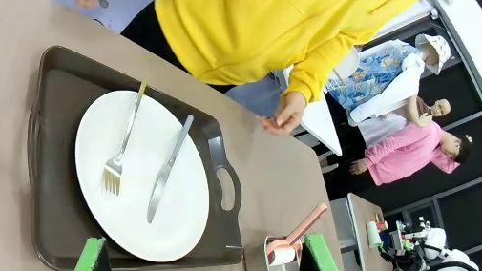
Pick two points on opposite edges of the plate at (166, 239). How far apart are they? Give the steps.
Physical size ≈ 25.2 cm
Edges: (102, 97), (182, 256)
Size in pixels = √((182 - 102)² + (256 - 97)²) = 178 px
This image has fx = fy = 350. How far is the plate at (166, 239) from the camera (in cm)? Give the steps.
Distance = focal length · physical size / size in pixels = 350 · 25.2 / 178 = 49.6 cm
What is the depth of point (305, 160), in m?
1.137
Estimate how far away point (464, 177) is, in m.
3.787
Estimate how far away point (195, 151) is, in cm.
59.7
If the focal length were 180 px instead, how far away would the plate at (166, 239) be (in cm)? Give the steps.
Distance = focal length · physical size / size in pixels = 180 · 25.2 / 178 = 25.5 cm
